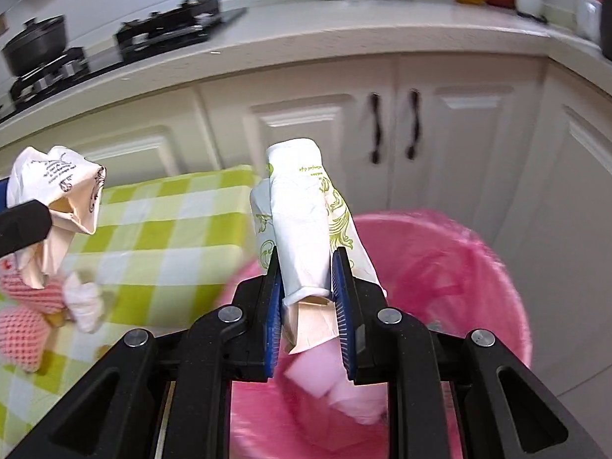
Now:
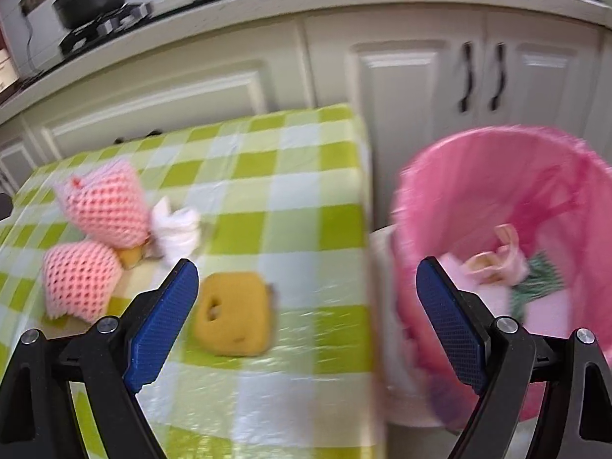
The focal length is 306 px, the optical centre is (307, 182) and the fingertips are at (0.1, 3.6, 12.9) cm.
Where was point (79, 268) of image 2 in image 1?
[16, 330]
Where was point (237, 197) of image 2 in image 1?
[135, 270]
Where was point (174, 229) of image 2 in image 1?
[79, 303]
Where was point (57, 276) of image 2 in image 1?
[1, 335]
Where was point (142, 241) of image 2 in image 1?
[60, 309]
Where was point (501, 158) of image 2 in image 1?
[371, 242]
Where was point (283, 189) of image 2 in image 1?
[172, 264]
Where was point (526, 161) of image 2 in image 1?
[401, 246]
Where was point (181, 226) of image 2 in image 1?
[85, 301]
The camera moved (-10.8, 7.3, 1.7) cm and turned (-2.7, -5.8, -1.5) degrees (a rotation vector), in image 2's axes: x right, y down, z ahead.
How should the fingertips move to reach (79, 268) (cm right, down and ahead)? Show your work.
In image 1: (16, 330)
Lens distortion: too large to triangulate
Depth ~ 22.3 cm
Right of the camera ~ -21.6 cm
Down from the camera ~ 8.1 cm
From the fingertips = (right, down, depth) - fingertips = (-21.6, 8.1, 22.3) - (0.1, 3.6, 12.9) = (-21.7, 4.5, 9.4) cm
Between the fingers? no
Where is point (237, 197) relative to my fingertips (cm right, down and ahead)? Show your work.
In image 1: (135, 270)
Lens distortion: too large to triangulate
Depth ~ 34.9 cm
Right of the camera = (x - centre x) * depth / focal length = (237 - 307) * 34.9 / 306 = -8.0 cm
Down from the camera = (y - centre y) * depth / focal length = (197 - 182) * 34.9 / 306 = 1.7 cm
From the fingertips = (right, down, depth) - fingertips = (-8.0, 1.7, 34.9) - (0.1, 3.6, 12.9) = (-8.1, -1.9, 22.0) cm
Between the fingers? no
